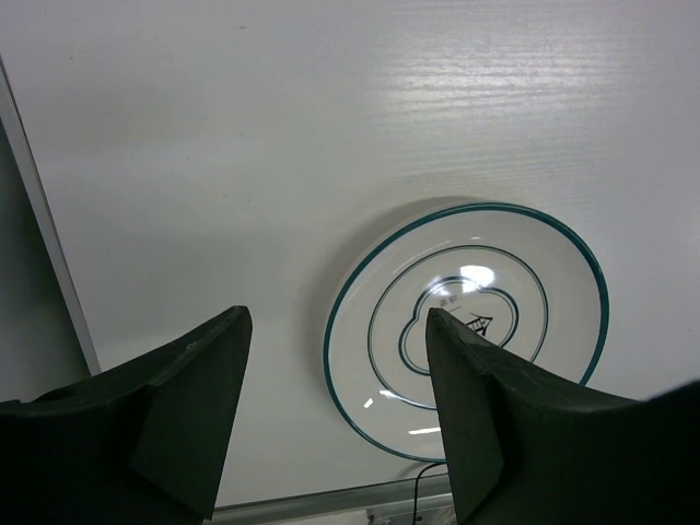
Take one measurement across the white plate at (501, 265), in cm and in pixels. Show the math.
Physical span ≈ 20.0 cm
Edges: (331, 393), (591, 251)
Apparent span = √((591 - 331)² + (393 - 251)²) = 296 px
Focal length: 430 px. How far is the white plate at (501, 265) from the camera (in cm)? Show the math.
Distance from the camera = focal length · physical span / apparent span = 430 · 20.0 / 296 = 29.1 cm
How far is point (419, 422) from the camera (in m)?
0.326
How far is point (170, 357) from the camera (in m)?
0.097
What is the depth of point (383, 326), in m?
0.292
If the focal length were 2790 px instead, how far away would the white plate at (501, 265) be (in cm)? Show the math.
Distance from the camera = focal length · physical span / apparent span = 2790 · 20.0 / 296 = 188.5 cm
